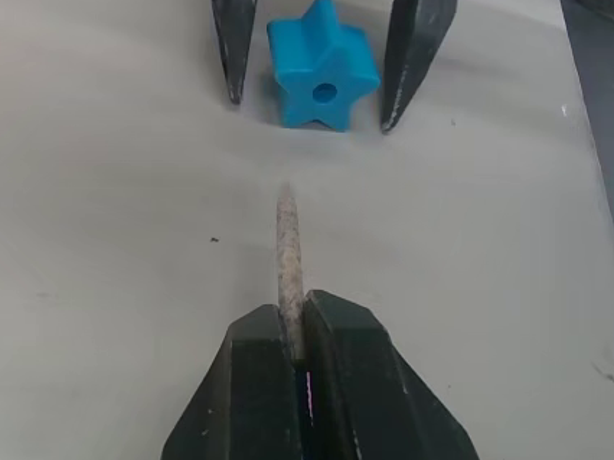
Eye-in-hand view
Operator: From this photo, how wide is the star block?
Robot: 31mm
